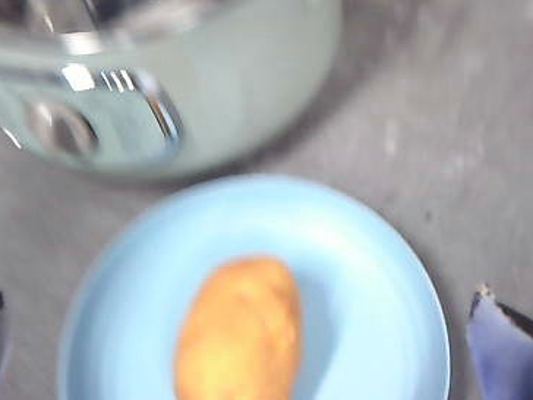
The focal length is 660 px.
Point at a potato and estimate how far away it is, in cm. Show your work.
Location: (237, 356)
Endpoints: (176, 353), (300, 353)
Apparent span = 300 - 176 = 124 px
True span ≈ 6.0 cm
Depth = focal length * true span / apparent span = 660 * 6.0 / 124 = 31.9 cm
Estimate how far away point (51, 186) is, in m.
0.450
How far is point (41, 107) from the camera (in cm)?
34.9
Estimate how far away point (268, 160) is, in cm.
43.3
